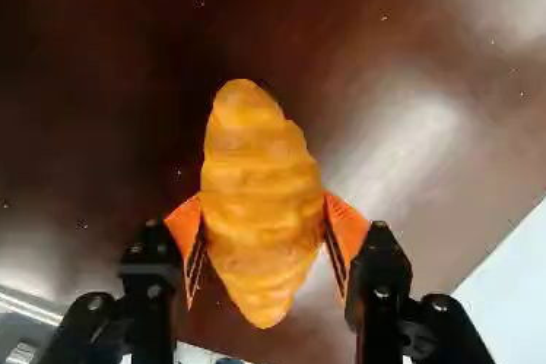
Query: Tell me the width of the croissant seen at (259,187) in the real world.
1) 5.8 cm
2) 10.1 cm
3) 3.4 cm
4) 1.9 cm
Result: 1
Query: At what distance from the camera does the croissant seen at (259,187) appear?
1) 11.1 cm
2) 15.7 cm
3) 22.3 cm
Result: 2
